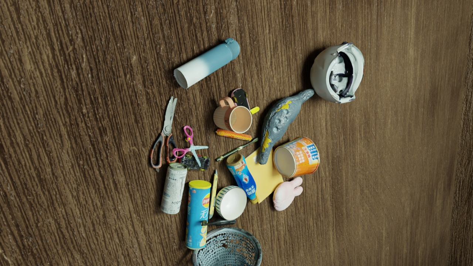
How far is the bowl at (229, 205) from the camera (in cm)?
116.0
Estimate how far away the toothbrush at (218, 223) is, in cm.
112.7
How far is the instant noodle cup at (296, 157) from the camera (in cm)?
126.7
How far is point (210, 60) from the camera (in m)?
0.97
